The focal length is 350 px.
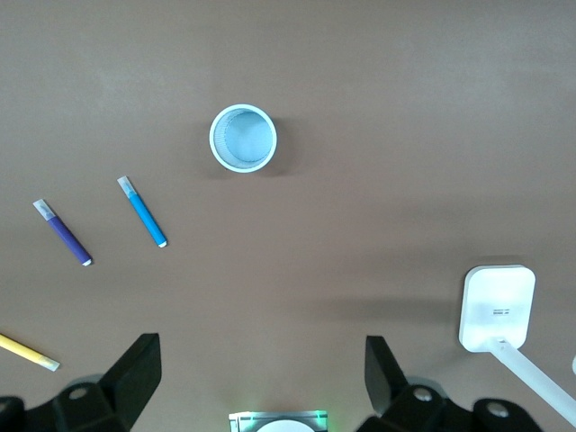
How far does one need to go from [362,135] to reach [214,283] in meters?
0.36

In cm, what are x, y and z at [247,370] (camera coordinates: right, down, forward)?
(-8.1, 29.4, 66.6)

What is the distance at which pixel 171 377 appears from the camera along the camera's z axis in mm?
669

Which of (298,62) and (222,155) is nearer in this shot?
(222,155)

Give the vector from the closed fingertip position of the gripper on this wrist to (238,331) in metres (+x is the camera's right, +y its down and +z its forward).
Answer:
(-0.086, 0.152, 0.482)

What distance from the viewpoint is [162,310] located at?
0.63m

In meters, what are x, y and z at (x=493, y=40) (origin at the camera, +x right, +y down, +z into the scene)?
(0.311, -0.272, 0.528)

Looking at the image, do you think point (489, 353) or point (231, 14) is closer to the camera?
point (231, 14)

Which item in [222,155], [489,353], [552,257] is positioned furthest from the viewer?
[489,353]

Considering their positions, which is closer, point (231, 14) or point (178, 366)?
point (231, 14)

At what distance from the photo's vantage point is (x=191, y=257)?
609mm

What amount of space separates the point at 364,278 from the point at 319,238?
112mm

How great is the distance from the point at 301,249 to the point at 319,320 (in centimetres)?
14.3

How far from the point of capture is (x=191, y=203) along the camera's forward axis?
0.59 m

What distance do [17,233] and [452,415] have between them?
0.72m

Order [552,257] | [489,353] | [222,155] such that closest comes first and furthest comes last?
[222,155], [552,257], [489,353]

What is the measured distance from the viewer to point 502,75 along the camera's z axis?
540 mm

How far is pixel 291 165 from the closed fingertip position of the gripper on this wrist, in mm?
433

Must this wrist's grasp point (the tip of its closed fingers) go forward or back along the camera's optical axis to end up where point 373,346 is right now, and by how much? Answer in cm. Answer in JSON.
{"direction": "back", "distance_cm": 2.5}

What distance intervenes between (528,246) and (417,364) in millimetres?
299

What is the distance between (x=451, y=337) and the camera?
0.65 metres

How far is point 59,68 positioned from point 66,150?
0.409 ft

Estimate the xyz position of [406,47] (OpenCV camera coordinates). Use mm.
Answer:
(178, -260, 529)

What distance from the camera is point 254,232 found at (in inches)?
23.59

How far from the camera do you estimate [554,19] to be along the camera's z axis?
52.2cm

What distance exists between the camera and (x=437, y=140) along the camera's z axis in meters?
0.56

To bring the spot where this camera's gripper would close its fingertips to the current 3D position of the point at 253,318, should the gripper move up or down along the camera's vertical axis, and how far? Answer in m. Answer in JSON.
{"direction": "down", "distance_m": 0.125}
